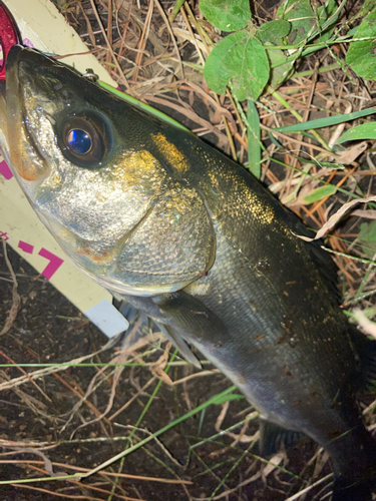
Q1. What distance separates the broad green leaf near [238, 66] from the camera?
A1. approximately 7.4in

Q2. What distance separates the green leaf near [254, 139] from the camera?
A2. approximately 8.0in

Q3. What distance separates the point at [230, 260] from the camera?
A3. approximately 6.6in

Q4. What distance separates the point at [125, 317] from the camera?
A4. approximately 8.9in

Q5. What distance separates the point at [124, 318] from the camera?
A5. approximately 8.8in

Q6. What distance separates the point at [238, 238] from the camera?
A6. approximately 6.6in

